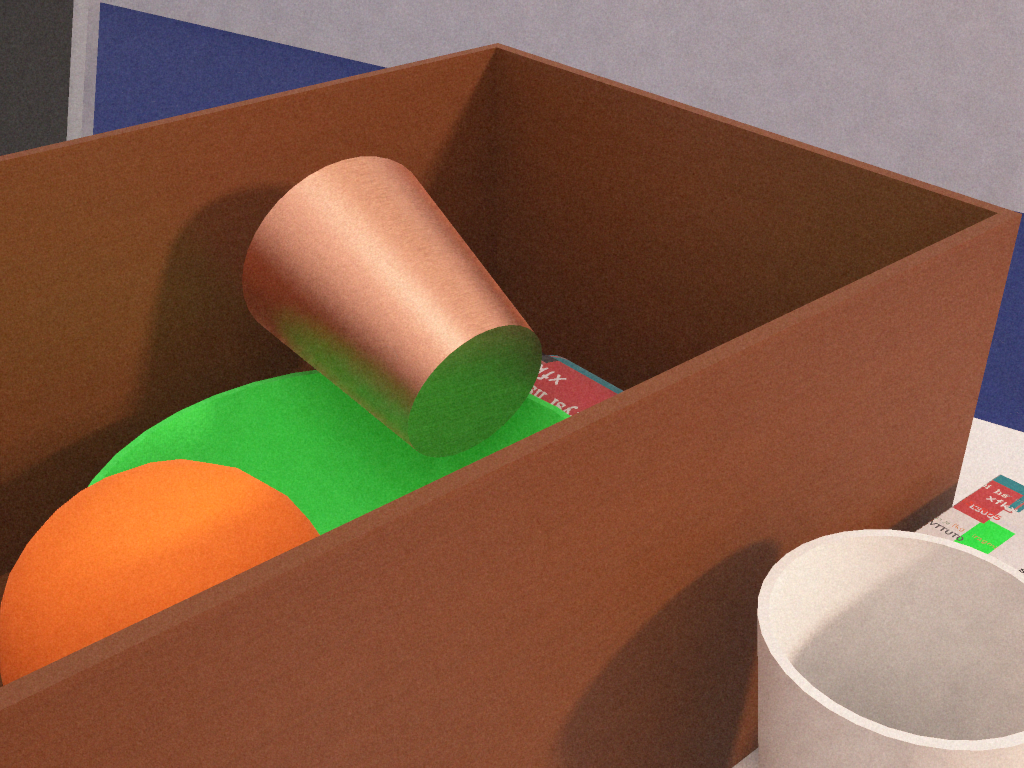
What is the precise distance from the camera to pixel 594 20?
115.81 inches

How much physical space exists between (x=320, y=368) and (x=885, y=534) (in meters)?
0.21

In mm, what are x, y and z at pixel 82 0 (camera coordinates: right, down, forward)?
(-205, -183, 576)

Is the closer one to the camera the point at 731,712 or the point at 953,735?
the point at 953,735

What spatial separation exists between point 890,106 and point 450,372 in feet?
7.91

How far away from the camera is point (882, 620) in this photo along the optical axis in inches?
13.92

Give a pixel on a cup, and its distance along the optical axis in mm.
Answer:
(391, 305), 423 mm

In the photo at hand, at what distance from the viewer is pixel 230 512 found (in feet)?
0.93

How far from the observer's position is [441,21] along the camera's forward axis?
126.75 inches

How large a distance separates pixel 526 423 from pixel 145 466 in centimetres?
20.3

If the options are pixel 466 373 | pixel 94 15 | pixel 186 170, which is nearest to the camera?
pixel 466 373

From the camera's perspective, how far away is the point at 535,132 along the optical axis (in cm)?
54.7

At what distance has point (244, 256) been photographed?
1.650 ft

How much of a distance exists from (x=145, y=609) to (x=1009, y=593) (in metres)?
0.23

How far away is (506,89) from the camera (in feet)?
1.81

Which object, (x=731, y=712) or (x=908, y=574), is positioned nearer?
(x=908, y=574)

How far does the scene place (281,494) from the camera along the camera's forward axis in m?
0.31

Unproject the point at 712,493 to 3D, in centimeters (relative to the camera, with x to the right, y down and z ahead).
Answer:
(5.4, 3.0, 32.7)
